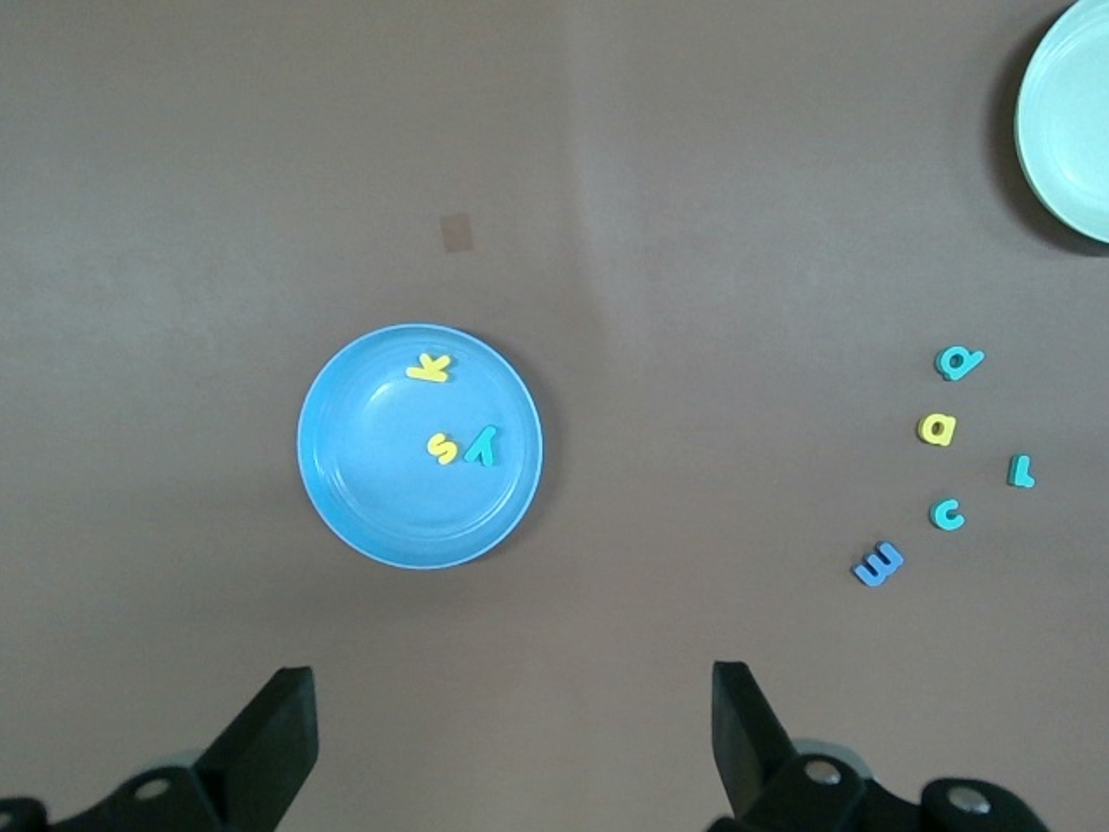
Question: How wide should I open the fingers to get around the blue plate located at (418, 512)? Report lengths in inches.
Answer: 7.7 in

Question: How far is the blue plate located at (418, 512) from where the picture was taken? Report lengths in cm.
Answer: 56.2 cm

